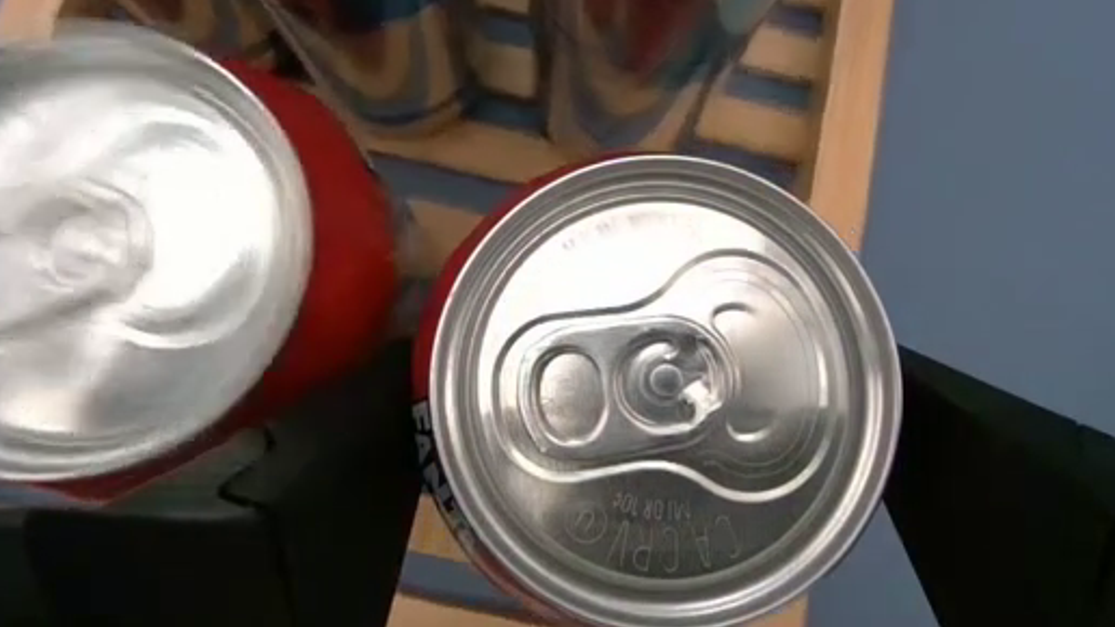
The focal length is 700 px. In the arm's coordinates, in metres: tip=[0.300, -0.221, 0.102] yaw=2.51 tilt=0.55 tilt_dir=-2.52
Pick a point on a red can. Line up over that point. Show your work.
Red can: pixel (664, 383)
Where the gripper would land: (645, 371)
Gap right in the image ≈ -0.005 m (measured in the arm's xy plane; from this camera angle, the point appears right of the landing spot)
Gap up in the image ≈ -0.001 m
Image right, in the arm's axes = (cos(yaw), sin(yaw)) = (cos(2.51), sin(2.51)) = (-0.807, 0.590)
Image up, in the arm's axes = (-sin(yaw), cos(yaw)) = (-0.590, -0.807)
Move = gap right · image right + gap up · image up = -0.005 · (-0.807, 0.590) + (-0.001) · (-0.590, -0.807) = (0.005, -0.002) m
Goal = tip + move = (0.300, -0.221) + (0.005, -0.002) = (0.305, -0.223) m
Distance to move = √(0.005² + (-0.002)²) = 0.005 m
Lined up before the move (within 0.02 m)? 0.005 < 0.02, so yes
